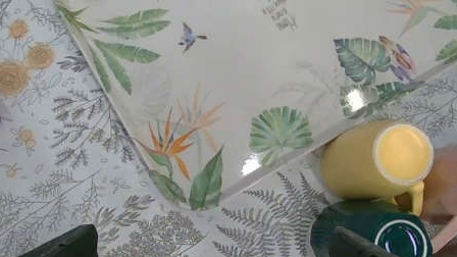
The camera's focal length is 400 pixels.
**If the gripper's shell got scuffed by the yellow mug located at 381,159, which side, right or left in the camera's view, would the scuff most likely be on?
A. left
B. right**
B

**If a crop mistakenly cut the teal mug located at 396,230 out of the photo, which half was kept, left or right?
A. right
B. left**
B

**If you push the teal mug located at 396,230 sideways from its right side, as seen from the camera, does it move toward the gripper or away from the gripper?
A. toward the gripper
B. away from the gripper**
A

